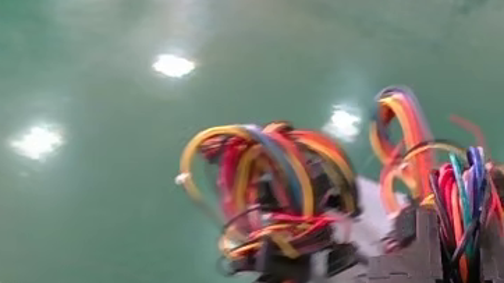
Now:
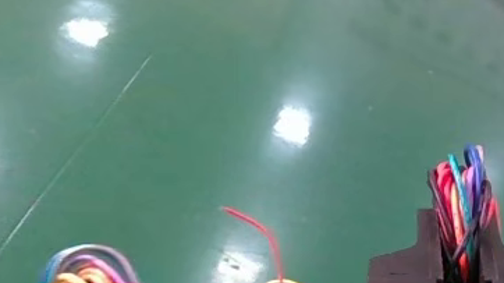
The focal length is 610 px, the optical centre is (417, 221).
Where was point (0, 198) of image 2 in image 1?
hidden
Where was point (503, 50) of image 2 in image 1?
out of view
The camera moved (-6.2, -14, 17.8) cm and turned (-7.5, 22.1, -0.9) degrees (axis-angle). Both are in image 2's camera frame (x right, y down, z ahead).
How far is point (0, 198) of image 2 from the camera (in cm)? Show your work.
Match in image 1: hidden, so can't triangulate
Depth ≈ 133.2 cm
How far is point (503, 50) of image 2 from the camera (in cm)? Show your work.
Match in image 1: out of view, so can't triangulate
Depth ≈ 334.0 cm
